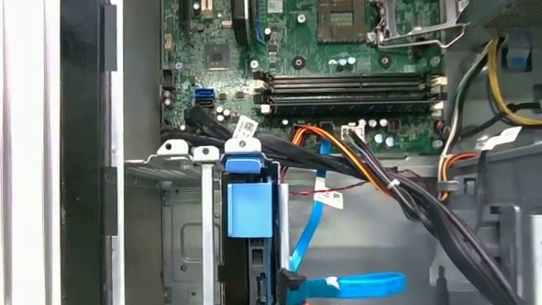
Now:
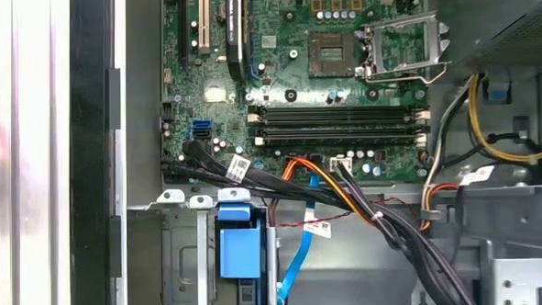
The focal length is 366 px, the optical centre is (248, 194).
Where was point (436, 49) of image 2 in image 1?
[454, 9]
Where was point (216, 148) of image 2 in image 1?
[220, 117]
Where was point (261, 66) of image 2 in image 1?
[268, 31]
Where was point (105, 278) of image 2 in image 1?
[99, 236]
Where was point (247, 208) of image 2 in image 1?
[257, 160]
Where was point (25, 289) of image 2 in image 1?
[17, 270]
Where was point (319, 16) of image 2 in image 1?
out of view
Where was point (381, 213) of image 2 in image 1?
[397, 181]
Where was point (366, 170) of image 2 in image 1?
[378, 141]
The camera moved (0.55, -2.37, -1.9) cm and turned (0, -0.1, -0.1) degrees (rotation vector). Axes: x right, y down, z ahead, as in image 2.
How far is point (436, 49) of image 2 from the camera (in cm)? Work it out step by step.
Match in image 1: (454, 9)
Lens distortion: small
With the camera's turn undone = (454, 9) rotated by (0, 0.1, 0.1) degrees = (455, 9)
Shift in y = 9 - 49 = -40 px
Pixels from centre = 9 - 194 = -185 px
Depth = (focal length × move down - pixels from centre × move ahead) / shift = (366 × (-2.37) - (-185) × (-1.9)) / (-40) = (-867.42 - 351.5) / (-40) = -1218.92 / (-40) = 30.5 cm
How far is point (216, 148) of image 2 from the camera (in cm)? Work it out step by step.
Match in image 1: (220, 117)
Lens distortion: small
With the camera's turn undone = (220, 117) rotated by (0, 0.1, 0.1) degrees = (221, 117)
Shift in y = 117 - 148 = -31 px
Pixels from centre = 117 - 194 = -77 px
Depth = (focal length × move down - pixels from centre × move ahead) / shift = (366 × (-2.37) - (-77) × (-1.9)) / (-31) = (-867.42 - 146.3) / (-31) = -1013.72 / (-31) = 32.7 cm
